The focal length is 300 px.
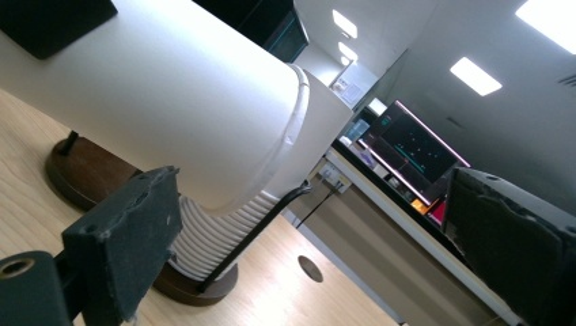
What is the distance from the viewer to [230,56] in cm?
8.8

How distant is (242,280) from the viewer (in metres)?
0.305

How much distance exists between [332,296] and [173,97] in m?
0.405

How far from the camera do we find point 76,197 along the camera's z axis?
231mm

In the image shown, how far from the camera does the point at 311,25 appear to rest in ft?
14.365

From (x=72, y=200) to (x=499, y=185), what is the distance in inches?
10.81

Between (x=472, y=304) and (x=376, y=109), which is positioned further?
(x=376, y=109)

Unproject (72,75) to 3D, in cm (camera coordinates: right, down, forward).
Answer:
(-5.3, -2.2, 7.3)

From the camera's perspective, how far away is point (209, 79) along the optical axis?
0.275ft

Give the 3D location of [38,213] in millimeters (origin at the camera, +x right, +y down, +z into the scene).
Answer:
(-175, 36, 206)

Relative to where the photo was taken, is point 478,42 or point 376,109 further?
point 376,109

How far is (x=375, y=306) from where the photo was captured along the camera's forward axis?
50.0 cm

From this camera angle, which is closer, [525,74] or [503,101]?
[525,74]

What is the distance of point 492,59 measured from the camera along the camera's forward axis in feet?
9.205

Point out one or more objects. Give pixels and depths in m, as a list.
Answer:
- cup (169, 102): 0.081 m

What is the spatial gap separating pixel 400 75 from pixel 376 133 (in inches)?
103.02

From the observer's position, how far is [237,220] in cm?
22.8

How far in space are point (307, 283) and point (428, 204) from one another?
1.661 meters
